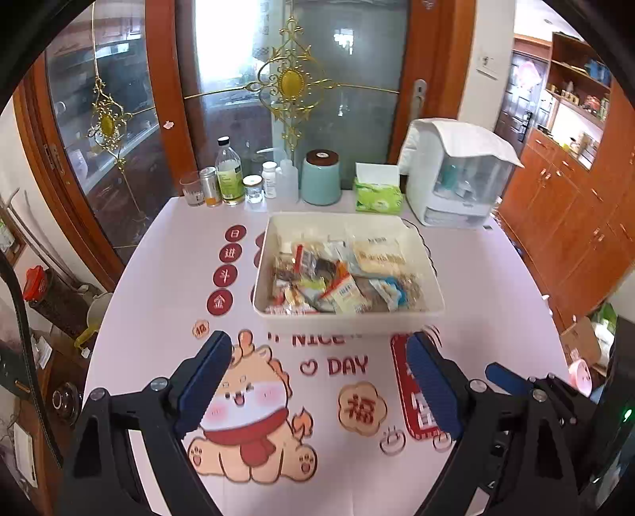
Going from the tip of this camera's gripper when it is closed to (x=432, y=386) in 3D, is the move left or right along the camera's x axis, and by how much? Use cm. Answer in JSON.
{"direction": "right", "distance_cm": 4.7}

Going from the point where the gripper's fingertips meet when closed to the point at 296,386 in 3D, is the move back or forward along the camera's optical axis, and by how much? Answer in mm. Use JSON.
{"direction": "forward", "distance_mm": 233}

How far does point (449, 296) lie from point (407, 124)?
48.9 centimetres

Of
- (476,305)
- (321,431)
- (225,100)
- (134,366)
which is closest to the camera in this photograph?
(321,431)

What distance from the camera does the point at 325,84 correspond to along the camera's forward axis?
0.507 metres

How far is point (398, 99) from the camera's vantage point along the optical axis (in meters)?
0.532

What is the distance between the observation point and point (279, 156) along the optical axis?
66.8 centimetres

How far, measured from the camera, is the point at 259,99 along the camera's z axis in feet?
1.722

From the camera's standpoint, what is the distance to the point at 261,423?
319 millimetres

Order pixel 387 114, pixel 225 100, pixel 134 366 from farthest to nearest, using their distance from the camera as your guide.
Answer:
pixel 387 114 → pixel 225 100 → pixel 134 366

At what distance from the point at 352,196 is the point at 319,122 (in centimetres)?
24.2

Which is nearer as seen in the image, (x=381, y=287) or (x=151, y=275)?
(x=381, y=287)

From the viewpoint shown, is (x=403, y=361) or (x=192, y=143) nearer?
(x=403, y=361)

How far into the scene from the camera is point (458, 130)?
1.405 feet

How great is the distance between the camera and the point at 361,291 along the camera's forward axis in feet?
1.404

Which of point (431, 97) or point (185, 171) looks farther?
point (185, 171)

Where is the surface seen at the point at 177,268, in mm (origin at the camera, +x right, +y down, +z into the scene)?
(-327, 0, 510)

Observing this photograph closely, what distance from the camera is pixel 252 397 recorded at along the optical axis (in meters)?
0.347

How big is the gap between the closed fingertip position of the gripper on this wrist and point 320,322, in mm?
244

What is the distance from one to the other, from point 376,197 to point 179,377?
0.631 m

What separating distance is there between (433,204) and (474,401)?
0.594m

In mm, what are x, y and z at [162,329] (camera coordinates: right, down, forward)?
(-309, 120, 409)

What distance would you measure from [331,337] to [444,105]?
676 millimetres

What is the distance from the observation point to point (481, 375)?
1.200ft

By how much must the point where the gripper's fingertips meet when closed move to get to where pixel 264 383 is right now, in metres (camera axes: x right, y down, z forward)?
(-0.084, 0.153, 0.233)

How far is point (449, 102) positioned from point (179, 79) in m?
0.745

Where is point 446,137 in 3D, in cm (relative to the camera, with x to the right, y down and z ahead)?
(28.7, -29.1, 42.5)
